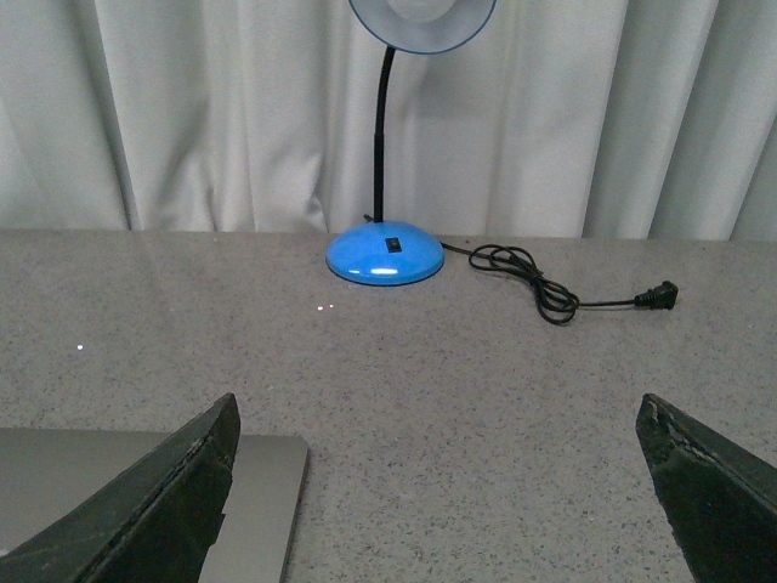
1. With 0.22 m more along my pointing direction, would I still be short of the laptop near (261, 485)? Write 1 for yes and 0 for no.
0
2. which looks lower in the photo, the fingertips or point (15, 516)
point (15, 516)
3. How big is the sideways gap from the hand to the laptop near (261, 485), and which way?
left by 0.088 m
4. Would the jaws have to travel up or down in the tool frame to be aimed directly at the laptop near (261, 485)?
down
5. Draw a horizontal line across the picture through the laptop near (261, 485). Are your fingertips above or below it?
above
